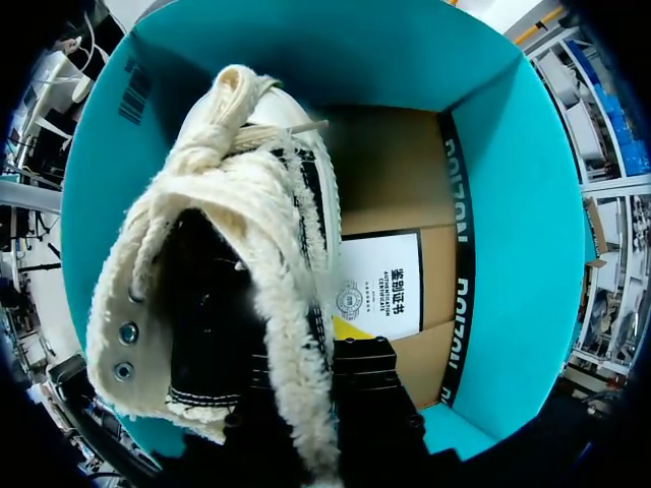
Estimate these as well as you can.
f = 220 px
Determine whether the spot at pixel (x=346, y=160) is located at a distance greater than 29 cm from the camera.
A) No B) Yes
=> A)
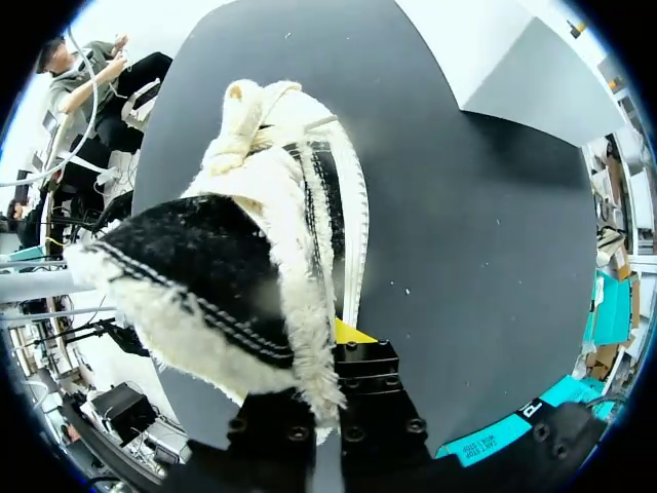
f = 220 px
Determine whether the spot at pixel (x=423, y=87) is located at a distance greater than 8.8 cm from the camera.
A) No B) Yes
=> B)
